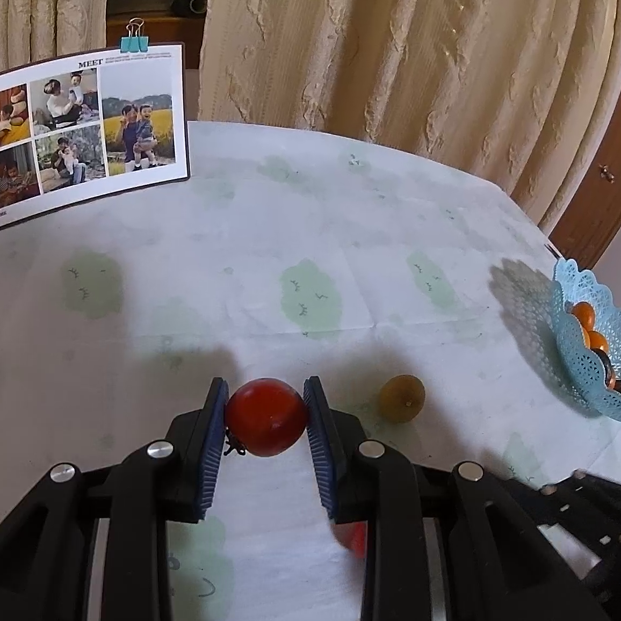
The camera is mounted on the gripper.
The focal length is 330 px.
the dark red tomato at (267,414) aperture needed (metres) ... 0.026
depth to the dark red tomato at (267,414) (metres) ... 0.106
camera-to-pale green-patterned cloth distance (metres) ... 0.175
